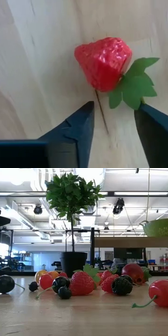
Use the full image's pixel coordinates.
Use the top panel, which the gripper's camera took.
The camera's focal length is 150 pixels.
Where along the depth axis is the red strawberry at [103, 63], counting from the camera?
0.084 meters

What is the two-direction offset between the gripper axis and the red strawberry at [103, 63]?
0.010 meters left, 0.037 meters up

